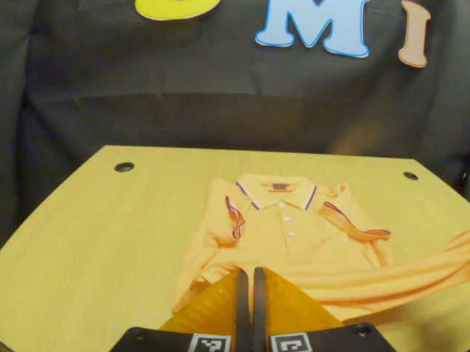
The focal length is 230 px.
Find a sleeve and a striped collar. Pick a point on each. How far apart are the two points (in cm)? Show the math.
Sleeve: pixel (342, 211), depth ≈ 44.5 cm
Striped collar: pixel (254, 183), depth ≈ 55.2 cm
Difference across the image ≈ 18.7 cm
Depth difference = 55.2 - 44.5 = 10.7 cm
Distance = √(difference across the image² + depth difference²) = √(18.7² + 10.7²) = 21.5 cm
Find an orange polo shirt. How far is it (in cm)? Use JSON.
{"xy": [287, 226], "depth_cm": 42.3}
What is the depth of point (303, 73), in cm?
69.2
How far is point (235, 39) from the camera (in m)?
0.639
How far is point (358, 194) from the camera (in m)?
0.540
